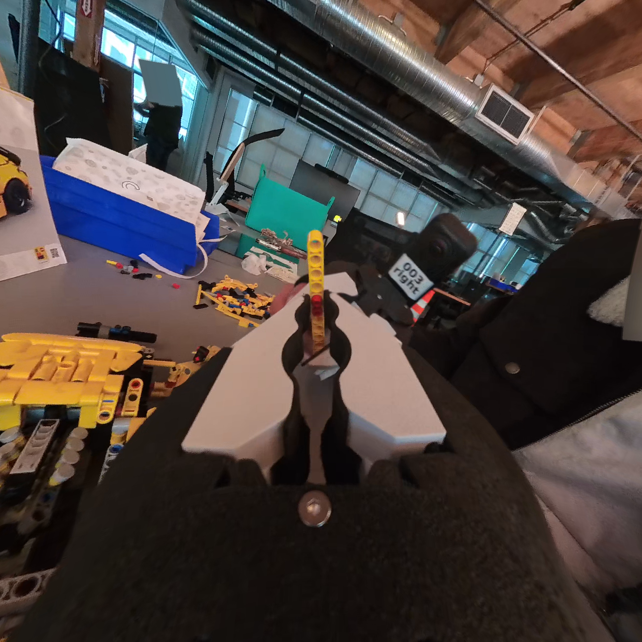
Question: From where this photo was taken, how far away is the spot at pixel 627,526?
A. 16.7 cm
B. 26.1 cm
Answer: B.

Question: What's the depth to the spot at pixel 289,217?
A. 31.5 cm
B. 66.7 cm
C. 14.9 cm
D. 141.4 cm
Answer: D.

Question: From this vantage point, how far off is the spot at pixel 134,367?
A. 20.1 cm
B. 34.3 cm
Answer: A.

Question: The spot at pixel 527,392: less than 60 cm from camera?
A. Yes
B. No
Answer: A.

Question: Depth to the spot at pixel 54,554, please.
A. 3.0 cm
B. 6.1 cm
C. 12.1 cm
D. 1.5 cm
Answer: C.

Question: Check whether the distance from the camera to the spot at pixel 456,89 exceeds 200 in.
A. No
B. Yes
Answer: A.

